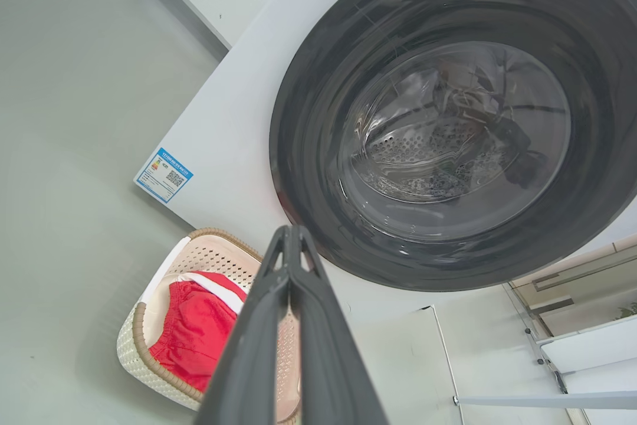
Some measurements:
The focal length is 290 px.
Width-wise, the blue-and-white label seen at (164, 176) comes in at 0.069 m.
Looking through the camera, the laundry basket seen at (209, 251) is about 0.481 m away.
